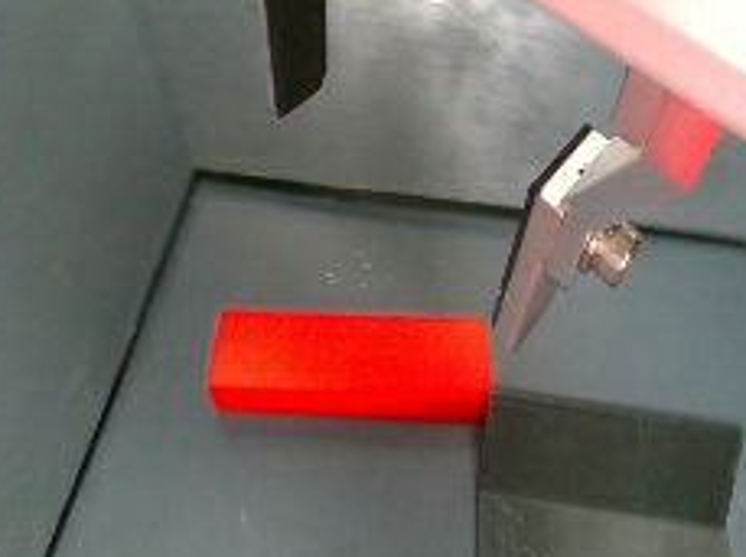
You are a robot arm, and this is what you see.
Estimate the actual length of the long slim bright-red arch bar. Measure in inches.
I'd say 5.8 inches.

